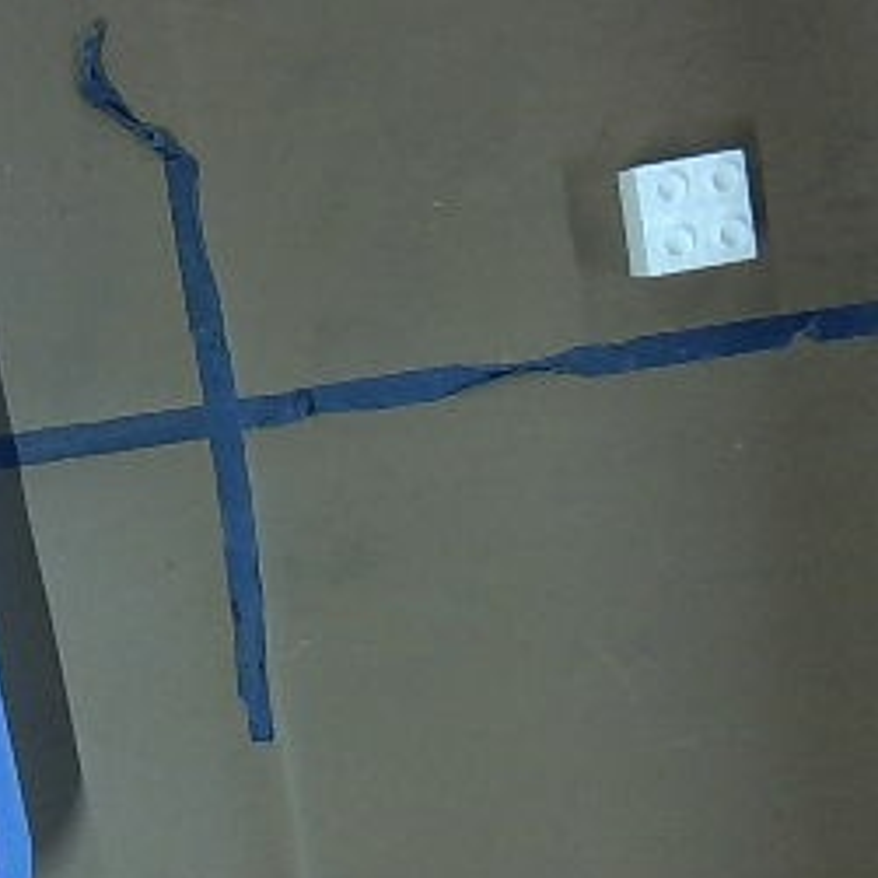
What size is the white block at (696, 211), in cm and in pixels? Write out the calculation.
Physical span ≈ 3.6 cm
Endpoints: (623, 224), (750, 203)
Apparent span = √((750 − 623)² + (224 − 203)²) = 129 px
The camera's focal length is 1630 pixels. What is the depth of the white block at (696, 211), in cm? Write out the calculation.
Distance from the camera = focal length × physical span ÷ apparent span = 1630 × 3.6 ÷ 129 = 45.5 cm
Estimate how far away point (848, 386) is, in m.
0.49
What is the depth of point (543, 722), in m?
0.51
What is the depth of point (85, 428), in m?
0.49
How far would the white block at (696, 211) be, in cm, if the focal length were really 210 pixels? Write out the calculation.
Distance from the camera = focal length × physical span ÷ apparent span = 210 × 3.6 ÷ 129 = 5.9 cm
